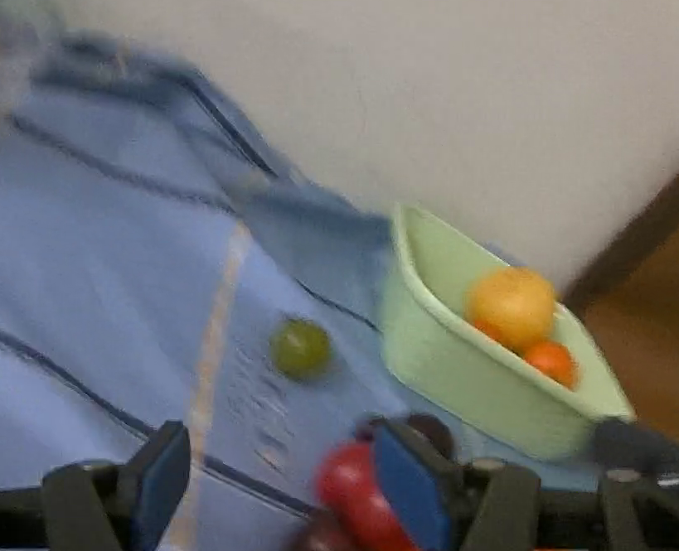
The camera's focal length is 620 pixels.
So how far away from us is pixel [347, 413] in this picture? approximately 28.3 cm
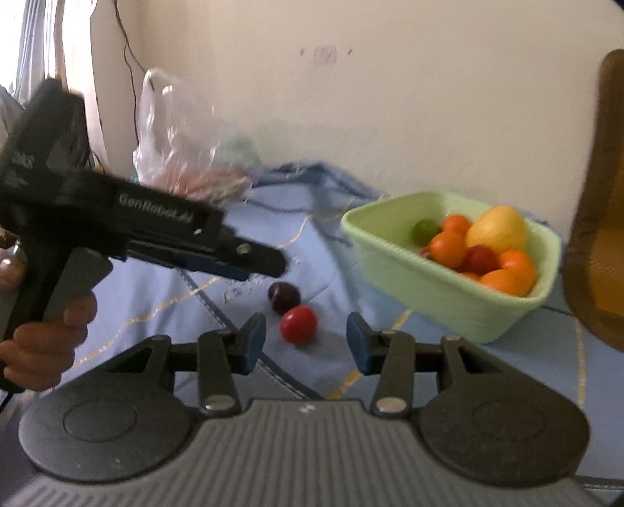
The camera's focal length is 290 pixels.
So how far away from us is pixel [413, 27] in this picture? approximately 25.1 cm
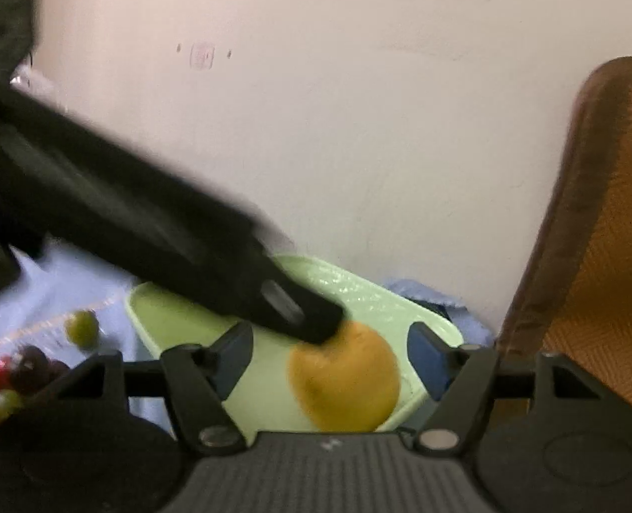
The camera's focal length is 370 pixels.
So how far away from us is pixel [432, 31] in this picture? approximately 24.0 cm
